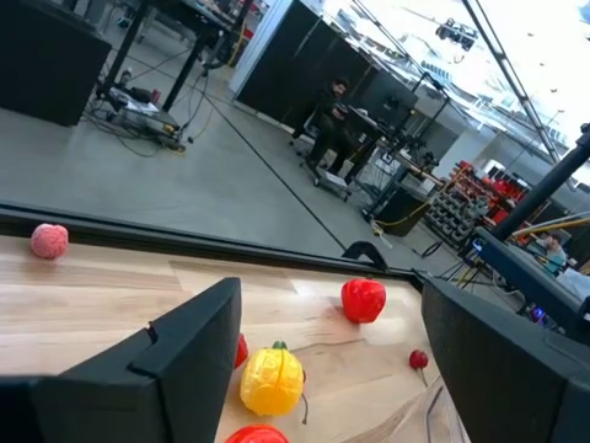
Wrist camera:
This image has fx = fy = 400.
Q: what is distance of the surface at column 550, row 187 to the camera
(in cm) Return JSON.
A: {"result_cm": 88.1}
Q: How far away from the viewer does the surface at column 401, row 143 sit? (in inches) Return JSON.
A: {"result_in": 163.9}
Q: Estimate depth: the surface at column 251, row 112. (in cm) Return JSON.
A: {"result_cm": 487.6}
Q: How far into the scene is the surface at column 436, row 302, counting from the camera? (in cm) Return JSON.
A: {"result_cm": 9.6}
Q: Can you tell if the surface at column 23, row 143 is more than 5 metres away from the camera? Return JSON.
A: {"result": false}
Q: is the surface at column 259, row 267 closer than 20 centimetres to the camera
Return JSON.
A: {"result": false}
